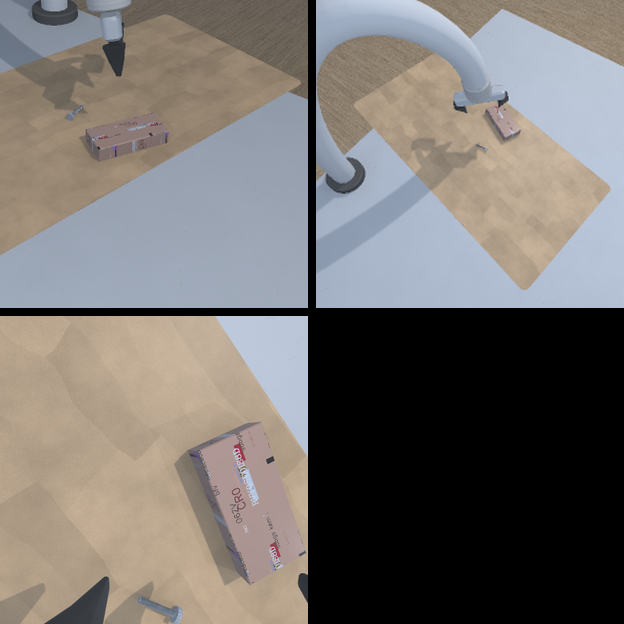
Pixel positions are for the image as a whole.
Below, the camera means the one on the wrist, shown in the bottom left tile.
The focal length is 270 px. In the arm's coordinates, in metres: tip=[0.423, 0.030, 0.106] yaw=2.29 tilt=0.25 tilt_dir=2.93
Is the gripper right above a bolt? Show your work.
Bolt: at (164, 609)
Spot straight below the gripper: (161, 519)
Offset right in the picture ≈ 0.000 m
Offset up in the picture ≈ -0.065 m
Picture right, in the arm's axes = (cos(yaw), sin(yaw)) = (cos(2.29), sin(2.29)) = (-0.659, 0.752)
Picture up, in the arm's axes = (-sin(yaw), cos(yaw)) = (-0.752, -0.659)
Move = offset right × picture right + offset up × picture up = 0.000 × (-0.659, 0.752) + (-0.065) × (-0.752, -0.659) = (0.049, 0.043) m
Goal = tip + move = (0.423, 0.030) + (0.049, 0.043) = (0.472, 0.073) m
Distance to move = √(0.049² + 0.043²) = 0.065 m
Lined up (within 0.02 m)? 0.065 ≥ 0.02, so no
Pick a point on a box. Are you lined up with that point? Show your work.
Box: at (248, 500)
Spot straight below the gripper: (161, 519)
Offset right in the picture ≈ 0.058 m
Offset up in the picture ≈ 0.016 m
Picture right, in the arm's axes = (cos(yaw), sin(yaw)) = (cos(2.29), sin(2.29)) = (-0.659, 0.752)
Picture up, in the arm's axes = (-sin(yaw), cos(yaw)) = (-0.752, -0.659)
Move = offset right × picture right + offset up × picture up = 0.058 × (-0.659, 0.752) + 0.016 × (-0.752, -0.659) = (-0.050, 0.033) m
Goal = tip + move = (0.423, 0.030) + (-0.050, 0.033) = (0.373, 0.063) m
Distance to move = √((-0.050)² + 0.033²) = 0.060 m
Lined up (within 0.02 m)? 0.060 ≥ 0.02, so no
